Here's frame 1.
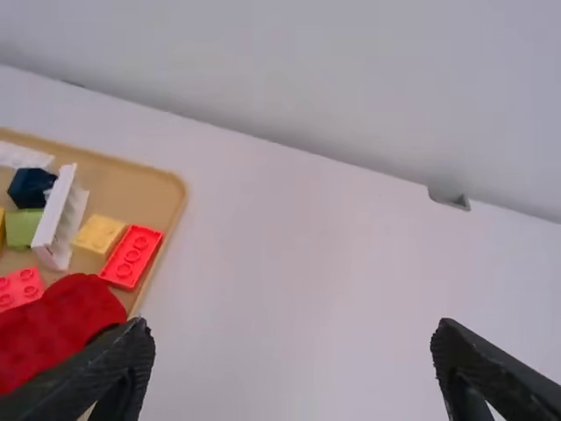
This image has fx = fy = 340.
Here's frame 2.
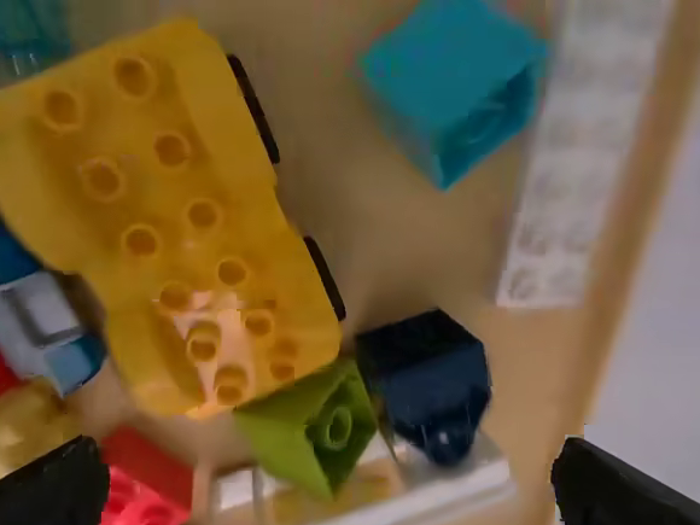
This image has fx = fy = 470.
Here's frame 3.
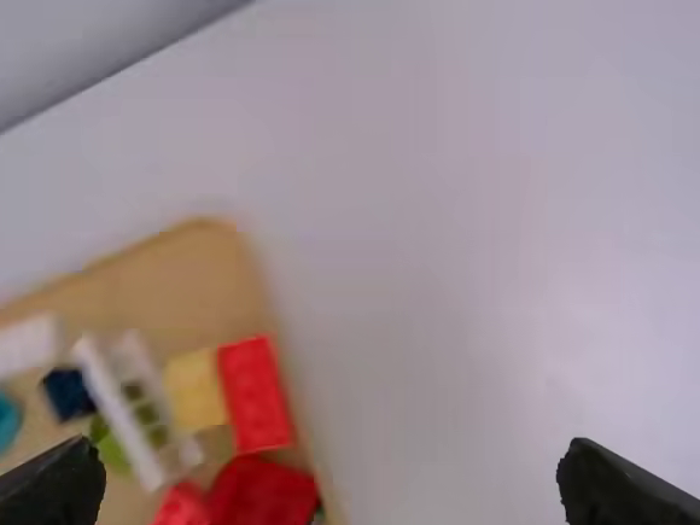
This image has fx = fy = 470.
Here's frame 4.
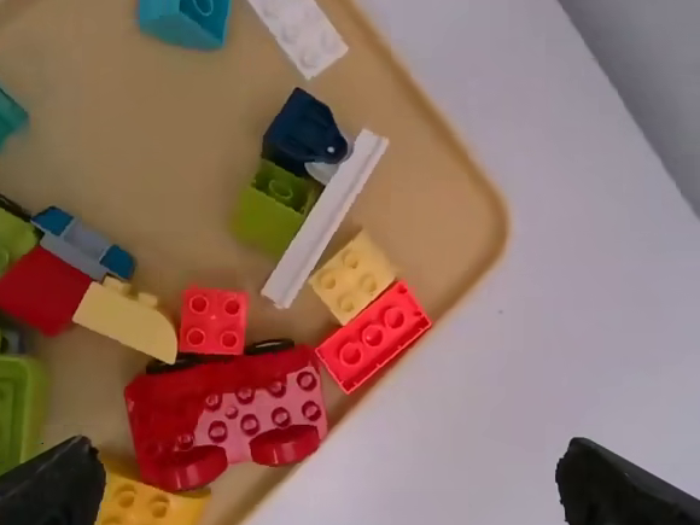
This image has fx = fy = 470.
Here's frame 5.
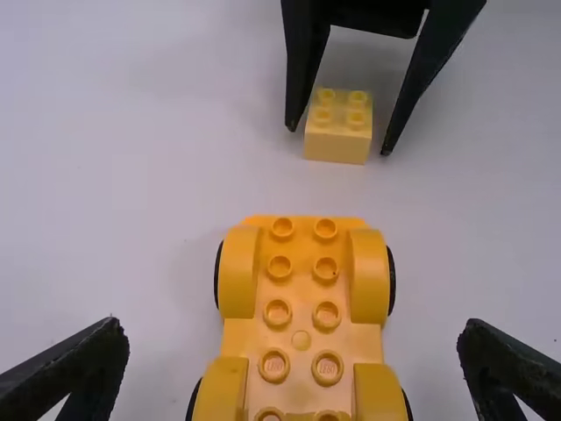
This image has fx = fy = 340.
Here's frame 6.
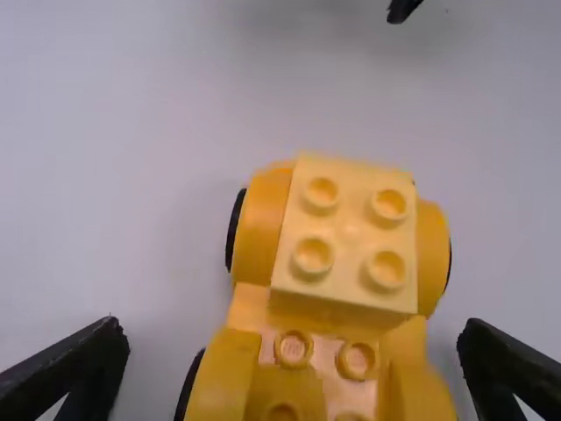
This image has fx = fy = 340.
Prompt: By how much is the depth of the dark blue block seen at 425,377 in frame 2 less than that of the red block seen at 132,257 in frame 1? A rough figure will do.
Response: 7 inches

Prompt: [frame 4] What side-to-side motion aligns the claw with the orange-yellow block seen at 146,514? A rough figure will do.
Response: Left by 3 inches

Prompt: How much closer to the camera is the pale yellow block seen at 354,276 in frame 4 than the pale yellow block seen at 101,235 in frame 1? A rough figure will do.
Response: 2 inches

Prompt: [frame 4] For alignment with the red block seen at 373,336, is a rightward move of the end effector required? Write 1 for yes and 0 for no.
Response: 1

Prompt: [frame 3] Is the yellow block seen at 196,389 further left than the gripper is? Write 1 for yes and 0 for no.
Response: 1

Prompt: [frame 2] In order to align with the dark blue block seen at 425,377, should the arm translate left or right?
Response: Right

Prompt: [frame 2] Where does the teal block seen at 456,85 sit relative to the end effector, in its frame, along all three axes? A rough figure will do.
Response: Right by 1 inch; up by 3 inches; forward by 2 inches

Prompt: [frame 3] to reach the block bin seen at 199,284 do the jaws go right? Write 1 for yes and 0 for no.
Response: 0

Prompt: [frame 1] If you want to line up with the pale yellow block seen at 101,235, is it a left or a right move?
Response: Left

